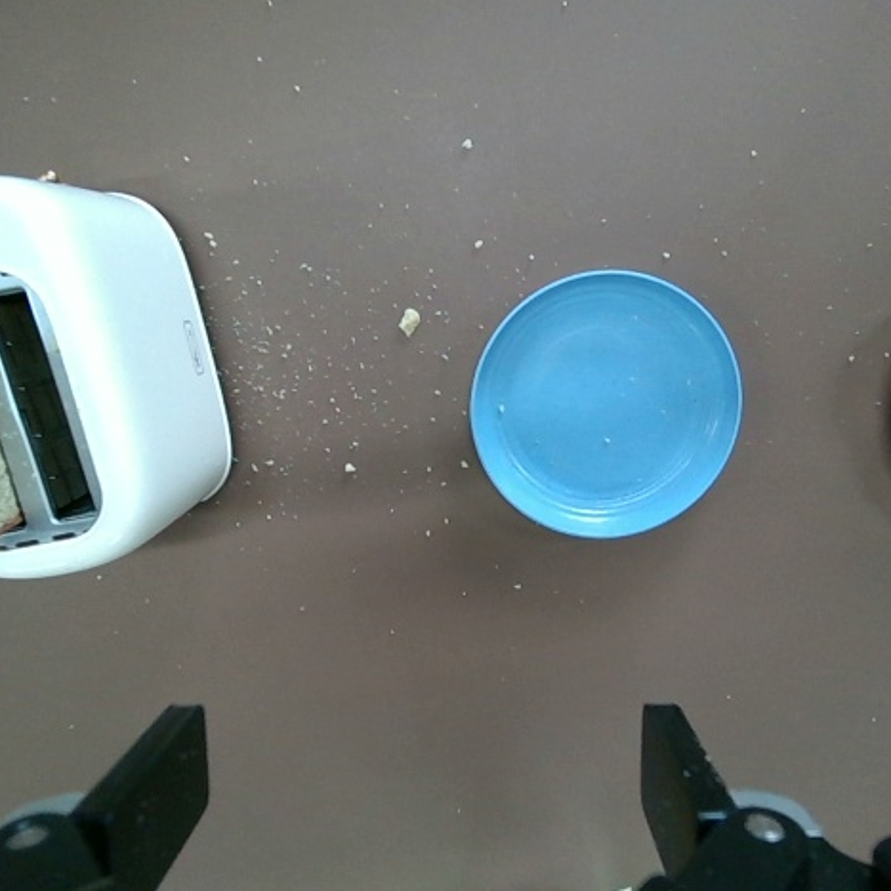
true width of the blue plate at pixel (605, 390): 19.7cm.
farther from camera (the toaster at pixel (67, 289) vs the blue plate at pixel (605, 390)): The blue plate.
